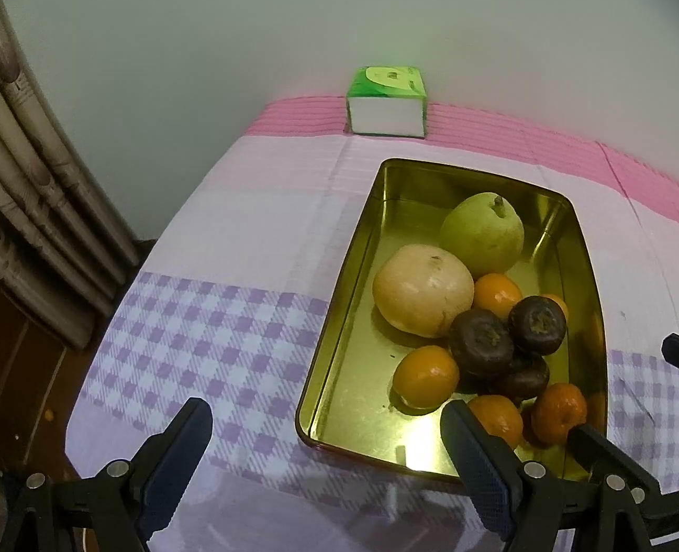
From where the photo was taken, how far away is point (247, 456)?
17.4 cm

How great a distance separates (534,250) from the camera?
0.253 m

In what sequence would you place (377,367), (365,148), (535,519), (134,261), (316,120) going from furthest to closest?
1. (134,261)
2. (316,120)
3. (365,148)
4. (377,367)
5. (535,519)

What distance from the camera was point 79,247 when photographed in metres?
0.737

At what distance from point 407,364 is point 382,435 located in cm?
4.8

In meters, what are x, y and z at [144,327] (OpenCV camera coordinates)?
(-0.168, 0.040, 0.239)

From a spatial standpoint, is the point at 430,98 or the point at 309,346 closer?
the point at 309,346

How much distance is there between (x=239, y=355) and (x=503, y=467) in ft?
0.623

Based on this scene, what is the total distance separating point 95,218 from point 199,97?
22.12 inches

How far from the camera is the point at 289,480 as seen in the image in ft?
0.540

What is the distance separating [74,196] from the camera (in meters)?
0.686

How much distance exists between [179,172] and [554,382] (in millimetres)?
802

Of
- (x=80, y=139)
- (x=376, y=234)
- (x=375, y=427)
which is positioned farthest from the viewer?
(x=80, y=139)

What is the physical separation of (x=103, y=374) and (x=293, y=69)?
498mm

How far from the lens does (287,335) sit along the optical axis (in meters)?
0.223

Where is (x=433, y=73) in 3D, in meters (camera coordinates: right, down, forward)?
(0.143, -0.309, 0.404)

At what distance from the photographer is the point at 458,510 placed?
0.472 feet

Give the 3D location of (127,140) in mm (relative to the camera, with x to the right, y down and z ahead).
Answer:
(-503, -349, 613)

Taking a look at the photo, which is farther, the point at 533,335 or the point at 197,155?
the point at 197,155

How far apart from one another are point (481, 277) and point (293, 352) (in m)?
0.141

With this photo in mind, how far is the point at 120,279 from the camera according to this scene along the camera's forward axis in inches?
34.96

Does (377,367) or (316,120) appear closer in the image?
(377,367)

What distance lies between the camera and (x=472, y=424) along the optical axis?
0.089 metres
